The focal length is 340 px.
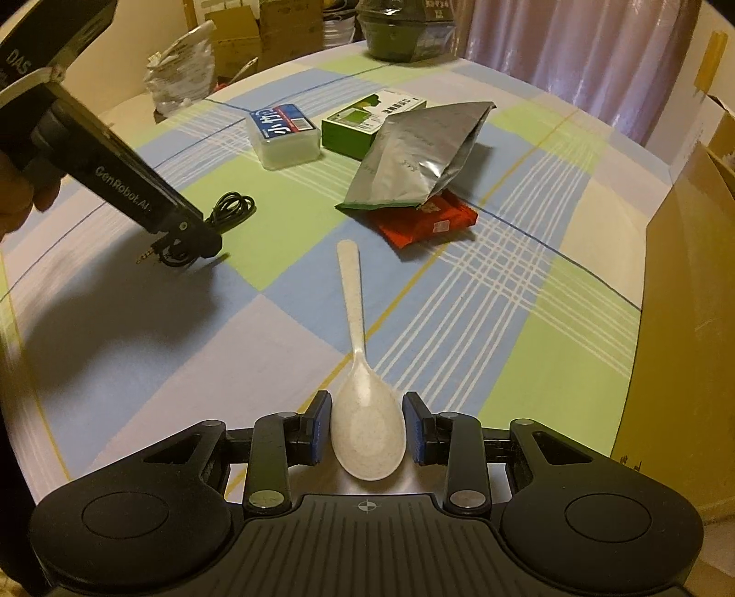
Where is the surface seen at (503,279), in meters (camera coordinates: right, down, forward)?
(0.094, -0.026, 0.220)

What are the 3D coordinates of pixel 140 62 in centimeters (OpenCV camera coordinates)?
(-95.3, -109.3, 92.9)

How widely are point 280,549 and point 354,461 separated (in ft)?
0.278

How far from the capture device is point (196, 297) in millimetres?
201

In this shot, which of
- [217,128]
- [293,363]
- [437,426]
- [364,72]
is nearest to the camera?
[437,426]

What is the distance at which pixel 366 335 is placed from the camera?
0.193m

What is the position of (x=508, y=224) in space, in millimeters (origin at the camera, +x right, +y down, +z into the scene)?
(115, -74, 250)

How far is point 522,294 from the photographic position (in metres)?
0.214

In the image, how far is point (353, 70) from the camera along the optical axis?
16.36 inches

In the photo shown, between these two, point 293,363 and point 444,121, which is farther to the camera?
point 444,121

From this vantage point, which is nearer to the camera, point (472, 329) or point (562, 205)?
point (472, 329)

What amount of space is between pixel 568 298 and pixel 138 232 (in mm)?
334

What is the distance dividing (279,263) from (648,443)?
24.3 cm

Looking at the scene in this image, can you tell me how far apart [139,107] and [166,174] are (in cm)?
117.8

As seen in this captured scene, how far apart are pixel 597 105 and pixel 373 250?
4.514 feet

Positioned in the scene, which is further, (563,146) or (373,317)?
(563,146)

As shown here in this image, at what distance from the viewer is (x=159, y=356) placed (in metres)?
0.180

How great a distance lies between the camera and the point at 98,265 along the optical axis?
213 millimetres

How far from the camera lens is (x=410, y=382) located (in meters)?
0.180

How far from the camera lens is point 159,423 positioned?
159 millimetres

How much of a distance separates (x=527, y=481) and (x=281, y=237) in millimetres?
210

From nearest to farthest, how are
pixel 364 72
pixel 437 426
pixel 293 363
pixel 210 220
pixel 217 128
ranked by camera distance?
pixel 437 426 < pixel 293 363 < pixel 210 220 < pixel 217 128 < pixel 364 72

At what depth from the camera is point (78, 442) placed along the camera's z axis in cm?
14.5
